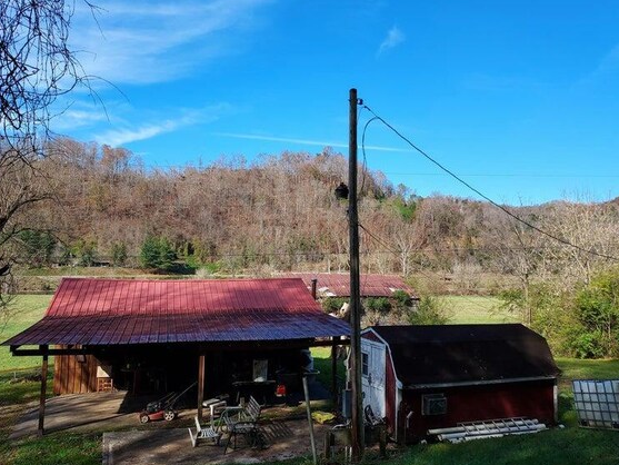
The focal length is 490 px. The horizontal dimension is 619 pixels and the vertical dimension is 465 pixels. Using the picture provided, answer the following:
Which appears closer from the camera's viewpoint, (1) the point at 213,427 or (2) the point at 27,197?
(1) the point at 213,427

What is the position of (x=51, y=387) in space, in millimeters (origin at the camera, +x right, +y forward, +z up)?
(-10107, 19315, -6082)

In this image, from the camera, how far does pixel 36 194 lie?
14404mm

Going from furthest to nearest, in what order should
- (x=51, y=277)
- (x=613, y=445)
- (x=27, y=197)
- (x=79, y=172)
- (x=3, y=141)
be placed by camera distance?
1. (x=51, y=277)
2. (x=79, y=172)
3. (x=27, y=197)
4. (x=613, y=445)
5. (x=3, y=141)

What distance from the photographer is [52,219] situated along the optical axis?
17.7 m

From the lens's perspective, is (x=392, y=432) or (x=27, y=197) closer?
(x=392, y=432)

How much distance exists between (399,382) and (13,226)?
40.8 feet

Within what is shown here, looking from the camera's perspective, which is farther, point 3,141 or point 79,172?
point 79,172

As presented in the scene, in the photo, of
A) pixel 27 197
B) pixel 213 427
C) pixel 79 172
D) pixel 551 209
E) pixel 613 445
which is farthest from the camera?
pixel 551 209

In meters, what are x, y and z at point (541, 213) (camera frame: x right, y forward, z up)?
(19.03, 40.36, 1.59)

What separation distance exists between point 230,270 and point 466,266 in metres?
28.2

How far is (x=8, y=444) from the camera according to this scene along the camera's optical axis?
11.7 m

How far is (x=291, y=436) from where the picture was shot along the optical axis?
40.6ft

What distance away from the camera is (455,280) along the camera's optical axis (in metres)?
49.3

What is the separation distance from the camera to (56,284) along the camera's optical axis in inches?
2059

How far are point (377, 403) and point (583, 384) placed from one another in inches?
199

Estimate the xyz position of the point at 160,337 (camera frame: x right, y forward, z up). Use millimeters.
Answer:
(-3946, 13056, -2786)

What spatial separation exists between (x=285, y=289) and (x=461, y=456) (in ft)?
32.7

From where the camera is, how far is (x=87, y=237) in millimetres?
64659

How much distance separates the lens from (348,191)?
1048cm

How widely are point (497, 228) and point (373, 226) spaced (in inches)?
660

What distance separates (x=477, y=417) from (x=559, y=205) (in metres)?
27.8

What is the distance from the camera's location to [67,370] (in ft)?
57.9
